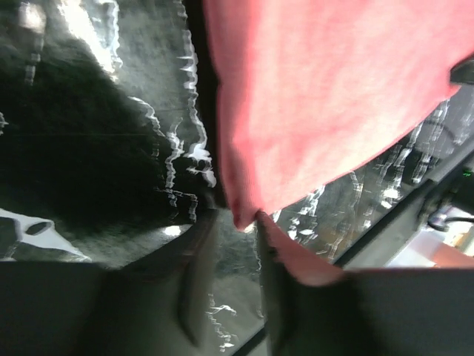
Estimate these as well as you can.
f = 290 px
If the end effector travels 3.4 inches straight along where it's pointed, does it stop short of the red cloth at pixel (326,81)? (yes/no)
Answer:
no
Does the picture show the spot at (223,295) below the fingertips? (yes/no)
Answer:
Yes.
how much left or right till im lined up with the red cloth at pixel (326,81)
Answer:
Measured sideways from the fingers, the position of the red cloth at pixel (326,81) is 42 millimeters right.
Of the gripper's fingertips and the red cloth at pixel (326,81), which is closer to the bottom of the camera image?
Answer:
The gripper's fingertips are nearer the bottom of the camera image than the red cloth at pixel (326,81).
